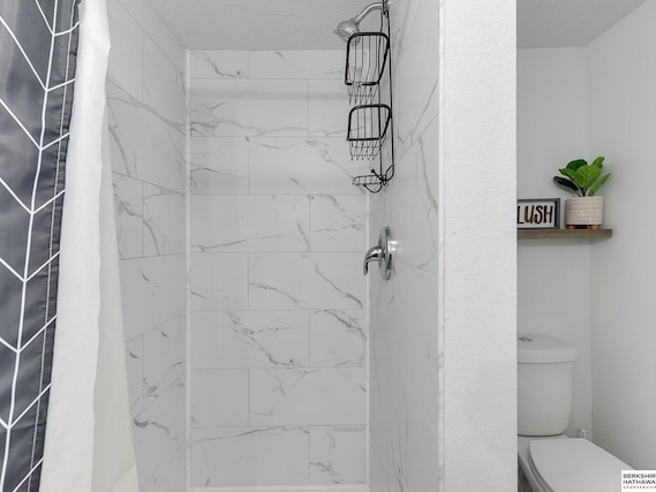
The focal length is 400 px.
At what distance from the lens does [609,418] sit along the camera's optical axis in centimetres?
167

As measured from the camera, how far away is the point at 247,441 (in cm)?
194

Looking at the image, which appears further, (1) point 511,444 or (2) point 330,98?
(2) point 330,98

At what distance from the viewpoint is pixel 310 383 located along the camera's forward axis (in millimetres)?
1950

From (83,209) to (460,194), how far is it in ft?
2.19

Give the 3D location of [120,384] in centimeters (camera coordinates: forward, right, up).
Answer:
(83, -42, -28)

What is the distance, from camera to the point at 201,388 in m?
1.94

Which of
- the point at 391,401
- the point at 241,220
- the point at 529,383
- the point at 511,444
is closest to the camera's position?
the point at 511,444

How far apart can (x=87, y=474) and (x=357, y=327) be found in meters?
1.37

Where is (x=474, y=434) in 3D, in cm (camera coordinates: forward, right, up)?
(68, 25, -32)

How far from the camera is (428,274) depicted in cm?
78

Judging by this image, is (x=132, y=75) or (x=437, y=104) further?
(x=132, y=75)

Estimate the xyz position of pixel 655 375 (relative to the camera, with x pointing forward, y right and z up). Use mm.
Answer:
(1404, 1163, -459)

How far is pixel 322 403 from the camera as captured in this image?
195 centimetres

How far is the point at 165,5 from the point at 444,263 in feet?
5.00

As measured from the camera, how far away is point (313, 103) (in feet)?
6.38

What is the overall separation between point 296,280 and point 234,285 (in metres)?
0.30

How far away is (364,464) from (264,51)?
205cm

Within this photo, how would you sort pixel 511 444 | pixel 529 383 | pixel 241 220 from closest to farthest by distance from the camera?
pixel 511 444 < pixel 529 383 < pixel 241 220

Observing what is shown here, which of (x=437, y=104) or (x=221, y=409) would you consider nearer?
(x=437, y=104)

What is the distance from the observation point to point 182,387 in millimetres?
1869

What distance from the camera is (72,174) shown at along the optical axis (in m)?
0.74

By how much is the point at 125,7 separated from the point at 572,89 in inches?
71.8
